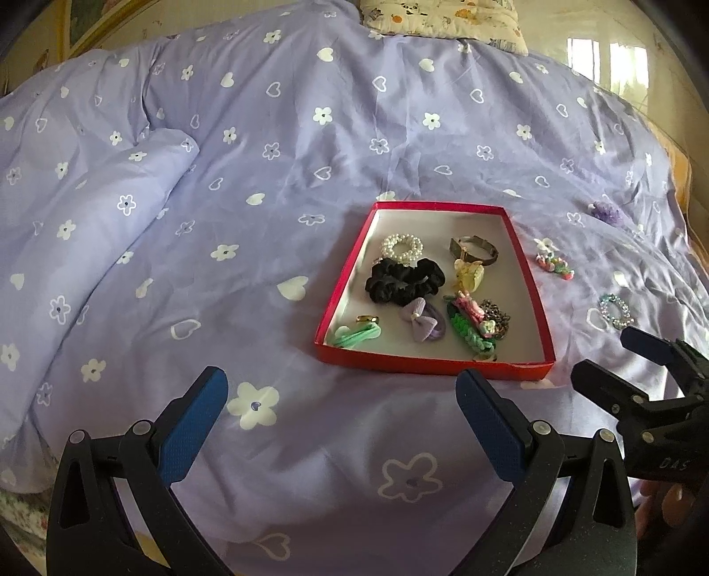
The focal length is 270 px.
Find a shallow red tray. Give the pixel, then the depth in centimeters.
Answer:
[341, 283], 29.2 centimeters

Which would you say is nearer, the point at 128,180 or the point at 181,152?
the point at 128,180

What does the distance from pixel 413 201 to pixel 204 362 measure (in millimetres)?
366

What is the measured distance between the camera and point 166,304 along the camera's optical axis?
30.4 cm

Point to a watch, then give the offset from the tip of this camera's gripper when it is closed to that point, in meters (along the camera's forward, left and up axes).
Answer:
(473, 250), offset (0.202, -0.176, 0.090)

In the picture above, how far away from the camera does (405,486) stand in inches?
5.43

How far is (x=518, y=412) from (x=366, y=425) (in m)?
0.119

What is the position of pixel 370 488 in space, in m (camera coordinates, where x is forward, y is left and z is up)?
(0.142, -0.018, -0.126)

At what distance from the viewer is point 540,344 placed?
197 mm

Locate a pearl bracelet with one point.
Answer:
(402, 245)

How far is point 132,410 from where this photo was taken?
193mm

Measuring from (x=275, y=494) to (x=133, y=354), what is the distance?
23.0 cm

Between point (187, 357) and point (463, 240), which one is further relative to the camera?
point (463, 240)

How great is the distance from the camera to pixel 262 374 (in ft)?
0.735

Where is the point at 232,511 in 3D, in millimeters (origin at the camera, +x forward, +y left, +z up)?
(135, 78, -156)

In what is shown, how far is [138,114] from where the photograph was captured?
489 mm

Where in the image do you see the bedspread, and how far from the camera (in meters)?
(265, 132), 0.525 meters

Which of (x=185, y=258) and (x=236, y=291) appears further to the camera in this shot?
(x=185, y=258)

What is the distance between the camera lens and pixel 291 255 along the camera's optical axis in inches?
14.01

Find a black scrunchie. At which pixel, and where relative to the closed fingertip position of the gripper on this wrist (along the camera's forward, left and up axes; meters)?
[404, 280], offset (0.170, -0.071, 0.048)

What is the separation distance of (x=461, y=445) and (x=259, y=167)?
23.42 inches

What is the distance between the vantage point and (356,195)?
468mm
